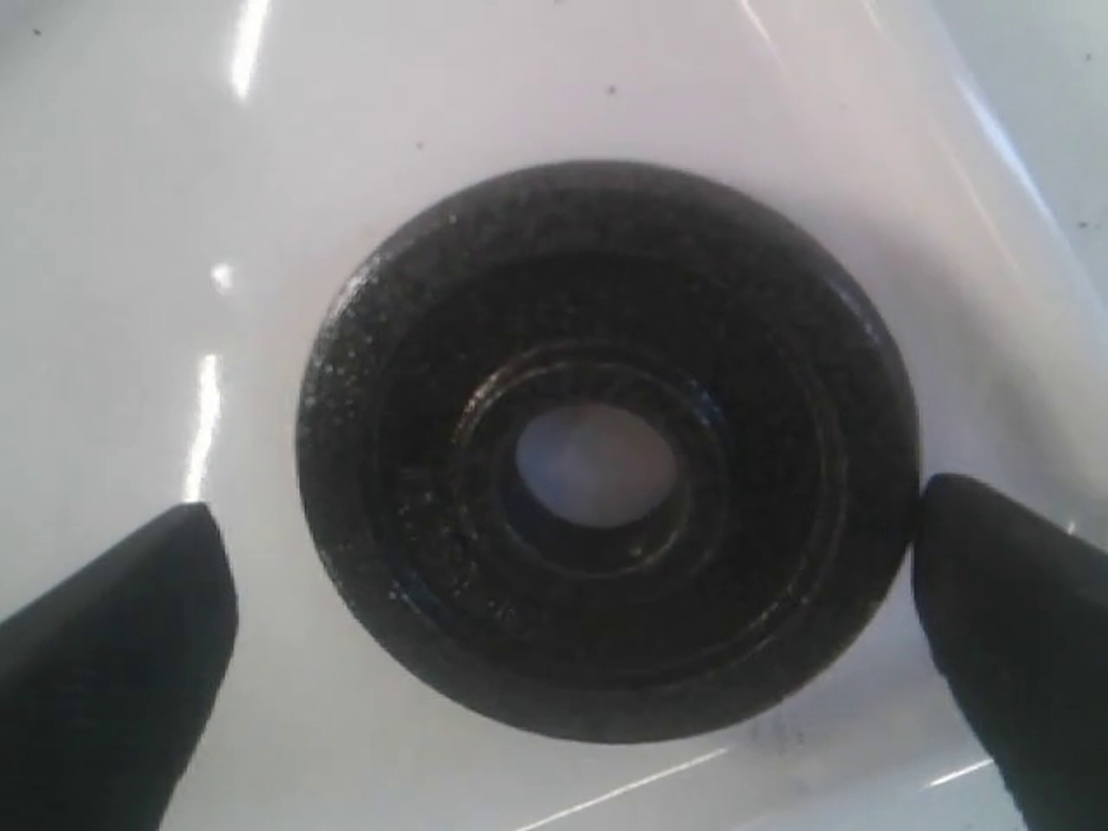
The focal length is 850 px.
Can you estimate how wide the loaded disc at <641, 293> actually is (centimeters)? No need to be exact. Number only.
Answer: 9
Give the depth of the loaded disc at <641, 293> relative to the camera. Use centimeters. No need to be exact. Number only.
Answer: 11
